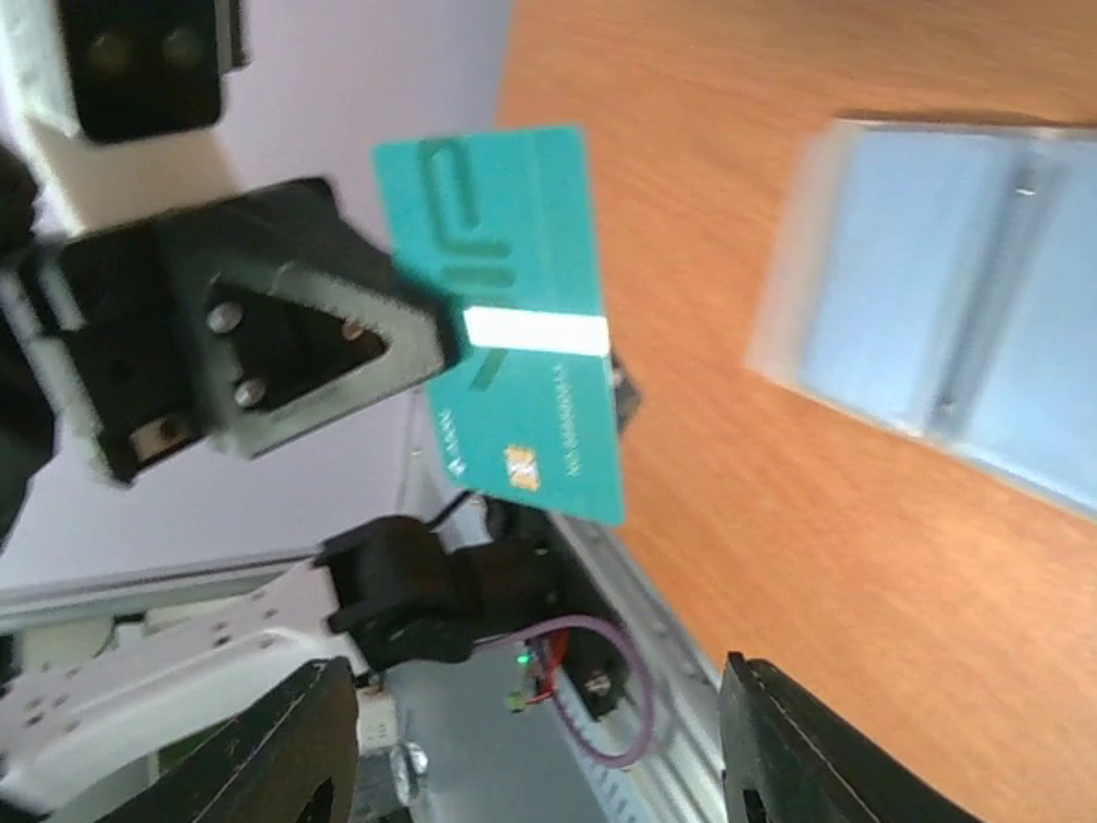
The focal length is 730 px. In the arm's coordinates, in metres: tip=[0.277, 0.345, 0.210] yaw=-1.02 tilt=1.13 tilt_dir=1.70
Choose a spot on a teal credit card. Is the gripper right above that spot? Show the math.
Teal credit card: pixel (487, 211)
Where the gripper would land: right of the picture
Gap right in the picture ≈ -0.055 m
Gap up in the picture ≈ 0.076 m
Picture right, in the arm's axes = (cos(yaw), sin(yaw)) = (cos(-1.02), sin(-1.02)) = (0.523, -0.852)
Picture up, in the arm's axes = (-sin(yaw), cos(yaw)) = (0.852, 0.523)
Move = gap right × picture right + gap up × picture up = -0.055 × (0.523, -0.852) + 0.076 × (0.852, 0.523) = (0.036, 0.087) m
New position = tip + move = (0.277, 0.345) + (0.036, 0.087) = (0.313, 0.432) m
Distance to move = √(0.036² + 0.087²) = 0.094 m
Lined up (within 0.02 m)? 0.094 ≥ 0.02, so no
